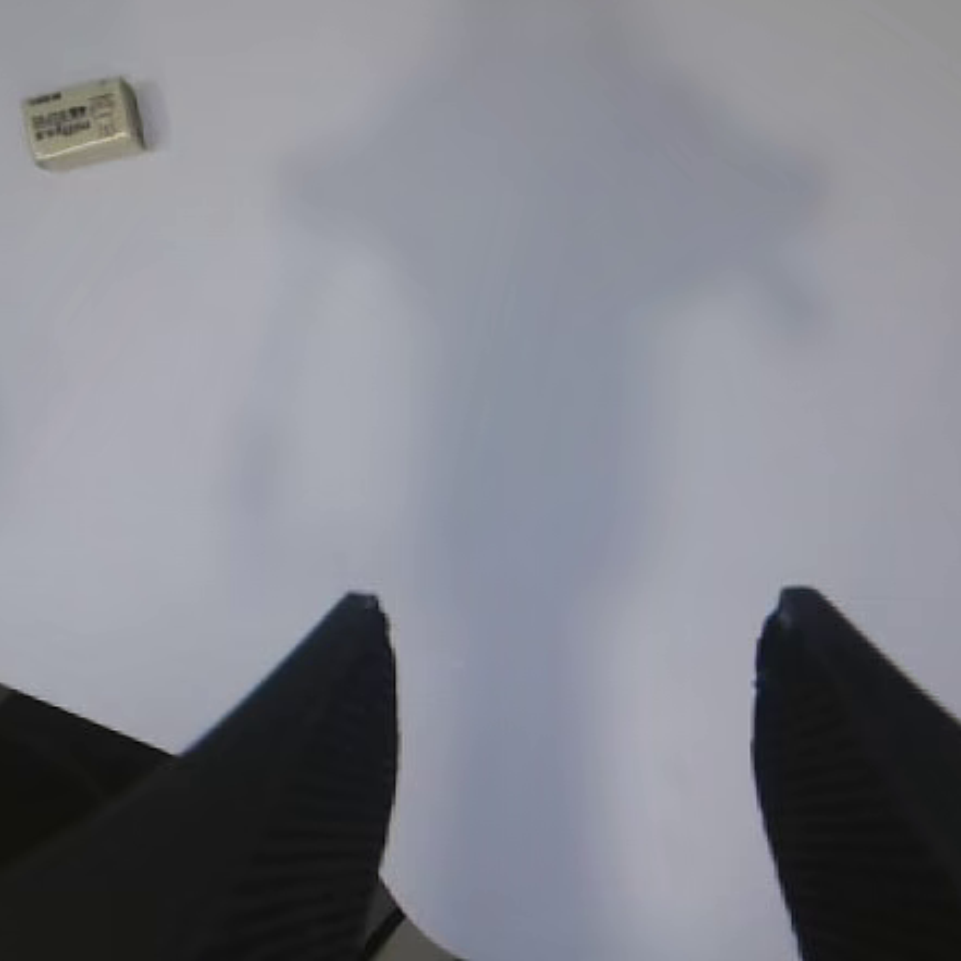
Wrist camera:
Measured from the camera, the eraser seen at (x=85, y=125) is 13.4 in away.
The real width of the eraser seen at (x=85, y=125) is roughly 1.0 in.
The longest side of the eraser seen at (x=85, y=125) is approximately 1.4 in.
